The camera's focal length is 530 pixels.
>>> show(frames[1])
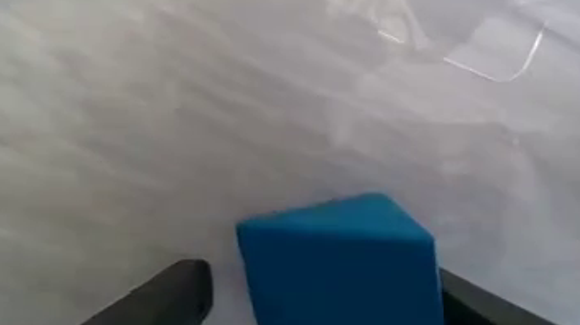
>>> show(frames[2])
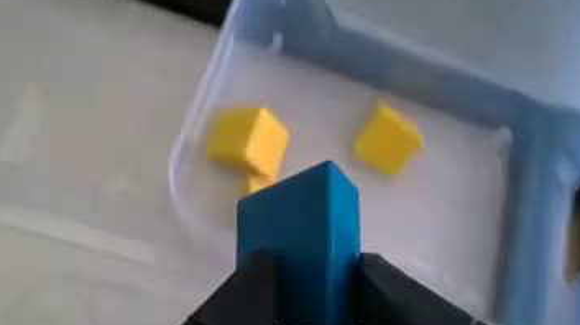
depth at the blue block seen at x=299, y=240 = 9.7 centimetres
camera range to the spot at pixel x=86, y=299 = 25.9 centimetres
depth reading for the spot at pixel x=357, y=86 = 34.2 centimetres
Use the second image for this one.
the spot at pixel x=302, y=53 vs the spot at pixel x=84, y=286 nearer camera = the spot at pixel x=84, y=286
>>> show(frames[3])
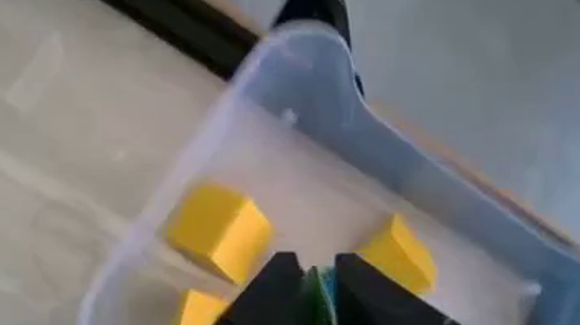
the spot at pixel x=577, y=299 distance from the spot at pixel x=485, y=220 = 7.3 centimetres
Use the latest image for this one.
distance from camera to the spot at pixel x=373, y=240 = 26.9 centimetres
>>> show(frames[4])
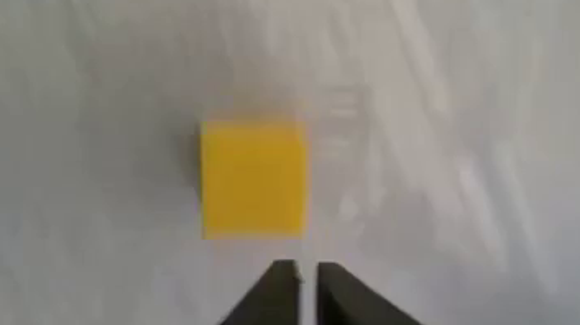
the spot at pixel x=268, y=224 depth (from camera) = 15.9 centimetres
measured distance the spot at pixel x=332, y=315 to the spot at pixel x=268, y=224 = 7.3 centimetres
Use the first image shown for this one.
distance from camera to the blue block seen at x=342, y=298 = 8.6 centimetres
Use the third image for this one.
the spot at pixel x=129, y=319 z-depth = 22.3 centimetres
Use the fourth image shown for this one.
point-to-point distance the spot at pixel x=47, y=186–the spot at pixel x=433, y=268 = 14.5 centimetres
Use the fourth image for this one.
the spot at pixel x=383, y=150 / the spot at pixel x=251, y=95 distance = 5.1 centimetres
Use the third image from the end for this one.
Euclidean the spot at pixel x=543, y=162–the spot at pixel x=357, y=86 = 12.2 centimetres
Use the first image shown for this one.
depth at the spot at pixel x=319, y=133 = 10.2 centimetres
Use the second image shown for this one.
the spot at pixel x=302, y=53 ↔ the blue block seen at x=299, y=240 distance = 25.1 centimetres
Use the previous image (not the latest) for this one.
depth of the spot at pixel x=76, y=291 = 22.1 centimetres
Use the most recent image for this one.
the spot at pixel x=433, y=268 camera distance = 20.3 centimetres
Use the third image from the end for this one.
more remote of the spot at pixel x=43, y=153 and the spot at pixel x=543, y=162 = the spot at pixel x=543, y=162
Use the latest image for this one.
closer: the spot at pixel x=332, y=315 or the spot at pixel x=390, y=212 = the spot at pixel x=332, y=315
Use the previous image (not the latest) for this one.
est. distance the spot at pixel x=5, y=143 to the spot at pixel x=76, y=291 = 7.3 centimetres
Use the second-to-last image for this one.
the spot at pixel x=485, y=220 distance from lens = 28.2 centimetres
